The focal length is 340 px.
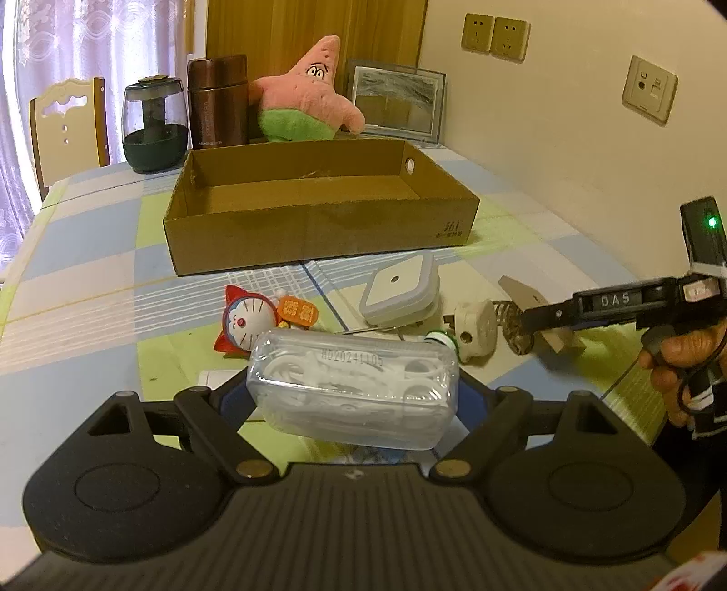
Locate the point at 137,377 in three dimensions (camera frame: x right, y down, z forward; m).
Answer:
(-0.166, 0.068, 0.215)

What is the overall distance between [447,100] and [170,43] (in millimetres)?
1141

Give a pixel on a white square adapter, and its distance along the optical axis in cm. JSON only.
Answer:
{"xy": [400, 291], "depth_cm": 25.8}

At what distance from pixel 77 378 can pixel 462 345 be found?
312 mm

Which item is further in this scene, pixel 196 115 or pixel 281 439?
pixel 196 115

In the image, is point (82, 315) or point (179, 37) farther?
point (179, 37)

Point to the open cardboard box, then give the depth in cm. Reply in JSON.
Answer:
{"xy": [318, 237], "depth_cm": 32.7}

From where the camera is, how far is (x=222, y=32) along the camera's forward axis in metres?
0.463

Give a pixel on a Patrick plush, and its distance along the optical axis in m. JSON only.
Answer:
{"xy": [309, 96], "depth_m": 0.523}

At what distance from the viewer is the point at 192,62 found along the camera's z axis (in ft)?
1.380

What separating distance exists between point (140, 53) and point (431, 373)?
1.546 metres

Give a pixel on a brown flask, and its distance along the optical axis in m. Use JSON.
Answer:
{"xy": [218, 102], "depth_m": 0.475}

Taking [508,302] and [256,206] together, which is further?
[256,206]

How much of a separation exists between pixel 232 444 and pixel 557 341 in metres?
0.258

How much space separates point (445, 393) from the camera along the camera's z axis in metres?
0.111

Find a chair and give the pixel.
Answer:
(68,123)

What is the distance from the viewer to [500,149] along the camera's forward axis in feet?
1.944

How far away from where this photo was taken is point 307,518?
0.047 meters

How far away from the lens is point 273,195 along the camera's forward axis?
1.465 feet

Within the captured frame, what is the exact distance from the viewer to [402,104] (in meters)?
0.659

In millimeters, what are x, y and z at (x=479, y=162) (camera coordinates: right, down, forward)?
(265, -269, 651)

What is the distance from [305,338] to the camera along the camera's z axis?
0.408 ft

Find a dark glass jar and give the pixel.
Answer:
[155,125]
